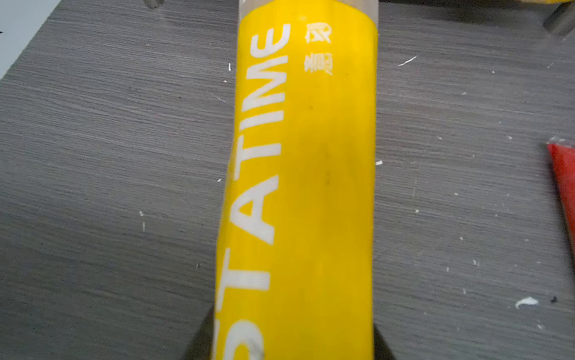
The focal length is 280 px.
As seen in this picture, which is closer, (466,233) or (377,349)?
(377,349)

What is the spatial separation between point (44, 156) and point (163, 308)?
0.571 ft

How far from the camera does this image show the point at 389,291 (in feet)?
0.68

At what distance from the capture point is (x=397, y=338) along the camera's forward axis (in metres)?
0.08

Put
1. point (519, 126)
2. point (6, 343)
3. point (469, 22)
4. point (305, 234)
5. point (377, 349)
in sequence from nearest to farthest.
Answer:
point (305, 234) < point (377, 349) < point (6, 343) < point (519, 126) < point (469, 22)

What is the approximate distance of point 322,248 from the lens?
6.7cm

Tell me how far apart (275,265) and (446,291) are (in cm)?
19.3

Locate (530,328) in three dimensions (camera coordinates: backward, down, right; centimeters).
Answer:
(-20.1, 9.4, 16.4)

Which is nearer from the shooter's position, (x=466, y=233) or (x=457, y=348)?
(x=457, y=348)

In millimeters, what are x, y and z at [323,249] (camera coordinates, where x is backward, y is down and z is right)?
(-67, 15, 8)

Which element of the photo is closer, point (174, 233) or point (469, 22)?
point (174, 233)

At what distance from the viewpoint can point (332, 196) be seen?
73mm

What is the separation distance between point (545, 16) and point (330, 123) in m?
0.39

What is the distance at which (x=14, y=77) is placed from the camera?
0.28m

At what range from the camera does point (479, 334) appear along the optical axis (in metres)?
0.20

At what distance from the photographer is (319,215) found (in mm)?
70

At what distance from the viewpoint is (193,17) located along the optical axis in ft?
1.00

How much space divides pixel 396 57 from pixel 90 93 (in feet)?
1.03

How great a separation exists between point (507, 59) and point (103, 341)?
1.389ft

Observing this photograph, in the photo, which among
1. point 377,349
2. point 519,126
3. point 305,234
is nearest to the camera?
point 305,234

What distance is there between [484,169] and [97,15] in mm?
433

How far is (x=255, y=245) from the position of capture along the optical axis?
6.8 centimetres

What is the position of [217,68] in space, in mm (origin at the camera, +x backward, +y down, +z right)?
(-279, -108, -73)
